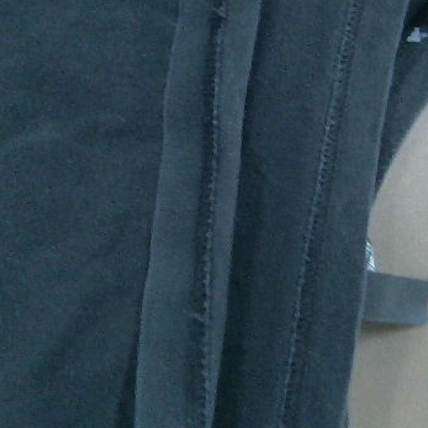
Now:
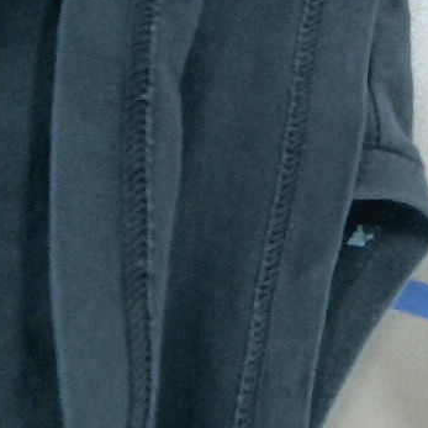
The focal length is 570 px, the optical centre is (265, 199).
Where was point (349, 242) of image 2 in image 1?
[408, 39]
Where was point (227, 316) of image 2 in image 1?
[317, 74]
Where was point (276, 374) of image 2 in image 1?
[353, 119]
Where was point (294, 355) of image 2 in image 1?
[366, 108]
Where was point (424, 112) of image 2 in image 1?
out of view
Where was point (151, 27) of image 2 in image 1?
out of view
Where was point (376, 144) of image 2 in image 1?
out of view
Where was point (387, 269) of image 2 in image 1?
out of view
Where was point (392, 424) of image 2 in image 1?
out of view
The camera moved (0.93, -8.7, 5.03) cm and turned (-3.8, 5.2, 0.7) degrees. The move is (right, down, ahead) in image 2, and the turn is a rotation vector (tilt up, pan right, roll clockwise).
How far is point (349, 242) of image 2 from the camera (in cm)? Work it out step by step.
Match in image 1: (408, 39)
Lens distortion: small
Corrected for the turn = (408, 39) rotated by (3.8, -5.2, -0.7) degrees = (354, -1)
Shift in y = -1 − 242 = -243 px
Pixels from centre = -1 − 199 = -200 px
Depth = (focal length × move down − pixels from centre × move ahead) / shift = (570 × (-8.7) − (-200) × 5.03) / (-243) = (-4959 − (-1006)) / (-243) = -3953 / (-243) = 16.3 cm
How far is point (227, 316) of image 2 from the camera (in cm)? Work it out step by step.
Match in image 1: (317, 74)
Lens distortion: small
Corrected for the turn = (317, 74) rotated by (3.8, -5.2, -0.7) degrees = (264, 34)
Shift in y = 34 − 316 = -282 px
Pixels from centre = 34 − 199 = -165 px
Depth = (focal length × move down − pixels from centre × move ahead) / shift = (570 × (-8.7) − (-165) × 5.03) / (-282) = (-4959 − (-829.95)) / (-282) = -4129.05 / (-282) = 14.6 cm
